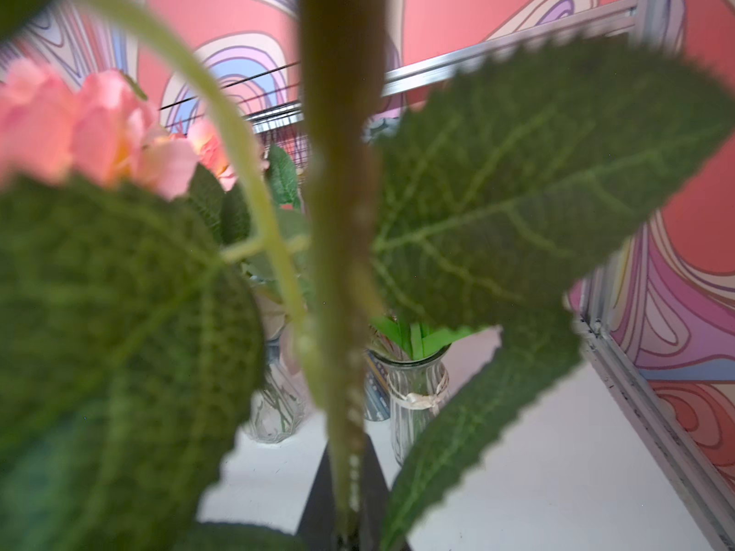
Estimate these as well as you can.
Compute the depth of the spot at pixel (627, 519) in camera coordinates. (in centimetres) Round it. Leave out the unit.

36

Distance of the spot at pixel (694, 394) from the lens? (in centimetres) Round it. Leave out the unit.

42

Compared with the spot at pixel (355, 486), is the spot at pixel (75, 36) closer to the camera?

No.

What is the depth value of the spot at pixel (285, 436)? (in centimetres) Round it. Leave out the unit.

53

What's the range from the camera to the spot at pixel (636, 391)? (in centimetres) Round it. Leave out the unit.

50

what depth is the spot at pixel (682, 336) at
(in centimetres) Round it. Leave out the unit.

43

What's the straight distance from the spot at pixel (627, 519) over to the spot at pixel (682, 336)? (in centimetres) Round it. Leave out the unit.

23

How far apart, point to point, are the spot at pixel (694, 394) and the spot at pixel (636, 391)? (in centimetres) Round it. Leave out the unit.

9

